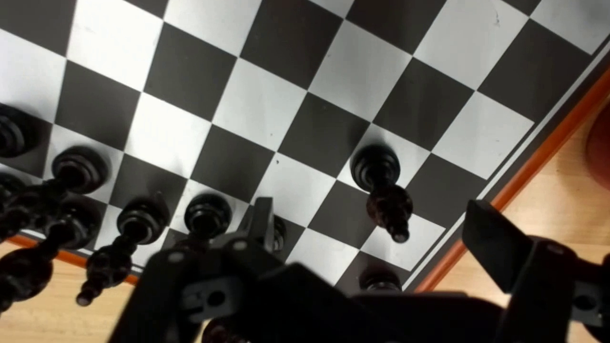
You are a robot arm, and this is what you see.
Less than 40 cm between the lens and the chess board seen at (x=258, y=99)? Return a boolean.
True
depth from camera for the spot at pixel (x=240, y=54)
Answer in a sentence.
The range from the camera to the spot at pixel (x=240, y=54) is 17.9 cm.
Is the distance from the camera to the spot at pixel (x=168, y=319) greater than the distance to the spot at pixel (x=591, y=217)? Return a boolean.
False
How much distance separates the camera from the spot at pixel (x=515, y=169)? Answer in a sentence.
The spot at pixel (x=515, y=169) lies at roughly 20.5 cm from the camera.
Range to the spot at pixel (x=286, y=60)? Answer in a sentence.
In camera coordinates, the spot at pixel (x=286, y=60) has a depth of 18.0 cm.
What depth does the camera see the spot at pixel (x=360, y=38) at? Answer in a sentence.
The depth of the spot at pixel (x=360, y=38) is 17.5 cm.
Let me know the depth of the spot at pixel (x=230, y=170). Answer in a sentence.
The estimated depth of the spot at pixel (x=230, y=170) from the camera is 20.9 cm.
